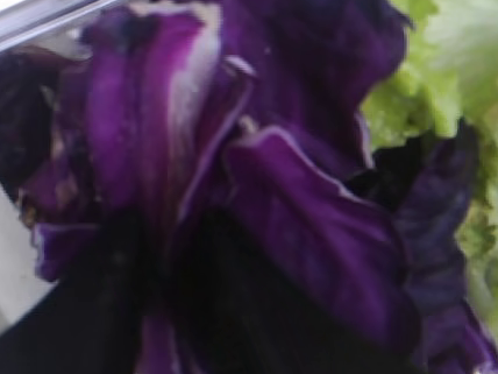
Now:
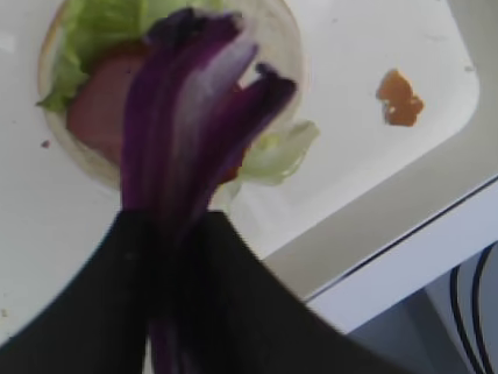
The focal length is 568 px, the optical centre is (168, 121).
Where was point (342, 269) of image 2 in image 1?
out of view
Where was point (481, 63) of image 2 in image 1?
out of view
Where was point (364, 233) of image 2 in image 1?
out of view
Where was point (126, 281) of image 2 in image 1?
on the gripper
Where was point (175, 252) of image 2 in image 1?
moved
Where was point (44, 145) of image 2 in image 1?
out of view
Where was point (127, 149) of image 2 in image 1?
moved
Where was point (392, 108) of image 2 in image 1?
out of view
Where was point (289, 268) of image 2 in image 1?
out of view
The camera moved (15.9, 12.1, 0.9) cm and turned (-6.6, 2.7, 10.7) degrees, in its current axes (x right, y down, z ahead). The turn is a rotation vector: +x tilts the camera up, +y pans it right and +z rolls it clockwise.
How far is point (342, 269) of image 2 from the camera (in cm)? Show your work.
In image 1: out of view, so can't triangulate
Depth by eye ≈ 23.2 cm
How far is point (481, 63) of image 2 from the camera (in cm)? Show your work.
In image 1: out of view, so can't triangulate
Depth by eye ≈ 23.2 cm
